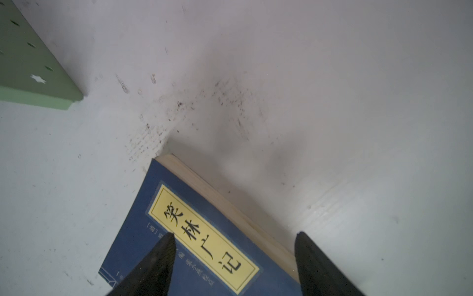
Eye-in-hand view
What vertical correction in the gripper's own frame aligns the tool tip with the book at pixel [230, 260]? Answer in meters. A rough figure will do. Move the gripper 0.04 m down.
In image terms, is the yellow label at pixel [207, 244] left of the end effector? Yes
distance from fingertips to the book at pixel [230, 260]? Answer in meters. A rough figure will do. About 0.04 m.
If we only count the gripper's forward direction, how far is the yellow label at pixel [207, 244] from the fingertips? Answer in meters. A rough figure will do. 0.02 m more.
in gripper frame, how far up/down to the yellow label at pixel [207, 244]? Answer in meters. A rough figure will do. You'd move 0.03 m down.
